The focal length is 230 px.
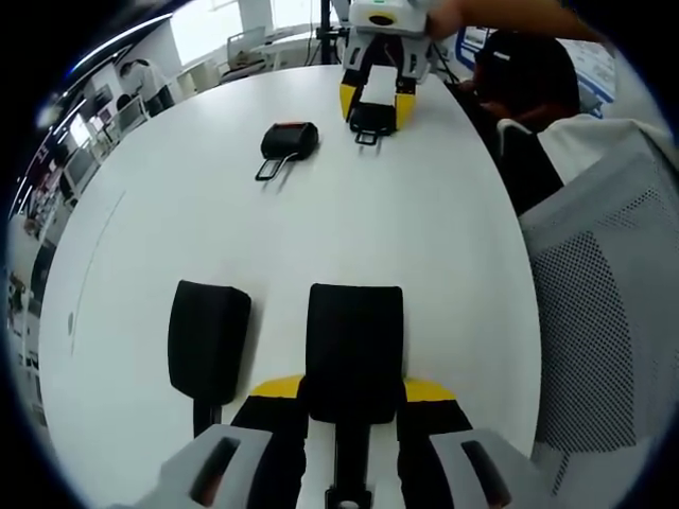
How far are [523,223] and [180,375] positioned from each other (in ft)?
1.029

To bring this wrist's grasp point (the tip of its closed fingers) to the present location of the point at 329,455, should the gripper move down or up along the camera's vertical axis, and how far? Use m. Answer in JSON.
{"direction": "down", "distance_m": 0.059}

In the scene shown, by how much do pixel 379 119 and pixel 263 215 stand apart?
0.169 meters

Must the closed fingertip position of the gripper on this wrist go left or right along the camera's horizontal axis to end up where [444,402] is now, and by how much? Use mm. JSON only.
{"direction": "right", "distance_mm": 35}

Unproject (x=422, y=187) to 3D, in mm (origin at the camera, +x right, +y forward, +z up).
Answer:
(68, 192, 77)

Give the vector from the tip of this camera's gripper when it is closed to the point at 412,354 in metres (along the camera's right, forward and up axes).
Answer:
(0.037, 0.019, 0.004)

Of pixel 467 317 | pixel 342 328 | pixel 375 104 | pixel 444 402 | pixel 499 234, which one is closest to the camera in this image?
pixel 444 402

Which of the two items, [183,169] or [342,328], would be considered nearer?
[342,328]

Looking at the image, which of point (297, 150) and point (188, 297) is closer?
point (188, 297)

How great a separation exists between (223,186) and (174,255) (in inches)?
3.42

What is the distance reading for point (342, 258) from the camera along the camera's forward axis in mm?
162

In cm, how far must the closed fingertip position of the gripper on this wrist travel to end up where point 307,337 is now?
3.7

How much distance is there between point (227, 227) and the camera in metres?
0.175

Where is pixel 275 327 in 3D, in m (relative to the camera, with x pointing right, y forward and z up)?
(-0.050, 0.142, -0.038)

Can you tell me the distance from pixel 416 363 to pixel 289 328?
0.086 meters

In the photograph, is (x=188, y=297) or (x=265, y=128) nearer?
(x=188, y=297)

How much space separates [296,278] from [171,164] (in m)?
0.287

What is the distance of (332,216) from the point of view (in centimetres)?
17.7

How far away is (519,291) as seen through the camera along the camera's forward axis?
15.0 centimetres

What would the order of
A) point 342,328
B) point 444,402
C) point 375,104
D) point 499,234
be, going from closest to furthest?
point 444,402
point 342,328
point 499,234
point 375,104

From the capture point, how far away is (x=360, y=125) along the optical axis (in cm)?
21.4

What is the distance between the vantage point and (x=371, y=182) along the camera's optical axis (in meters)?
0.193

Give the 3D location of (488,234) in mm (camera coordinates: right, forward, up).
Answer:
(124, 172, 32)

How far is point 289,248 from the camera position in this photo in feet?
0.543

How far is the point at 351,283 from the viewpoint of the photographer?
0.154 meters

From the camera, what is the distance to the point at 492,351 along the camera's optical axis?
13.2 cm

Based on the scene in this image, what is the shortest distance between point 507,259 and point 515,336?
68mm
